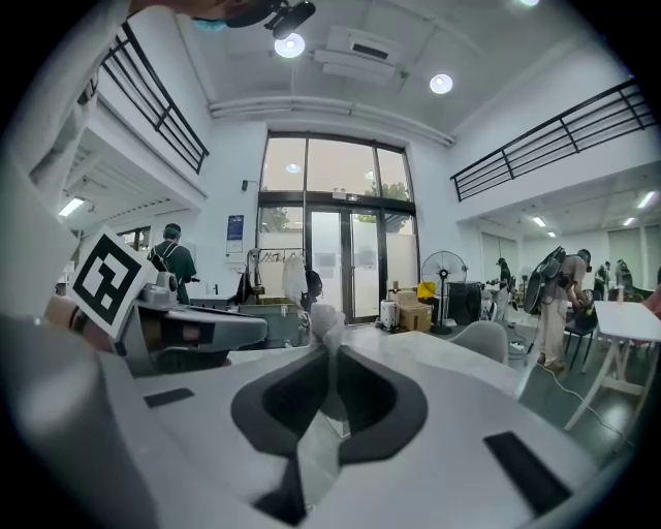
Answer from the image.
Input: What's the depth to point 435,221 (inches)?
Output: Approx. 124.9 in.
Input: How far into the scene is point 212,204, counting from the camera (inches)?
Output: Approx. 91.2 in.
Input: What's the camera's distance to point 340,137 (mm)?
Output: Approx. 3131 mm.
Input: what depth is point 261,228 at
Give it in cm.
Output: Approx. 277.0 cm.
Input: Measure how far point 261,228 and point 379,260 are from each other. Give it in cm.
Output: Approx. 243.3 cm.
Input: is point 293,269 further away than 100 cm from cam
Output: Yes.
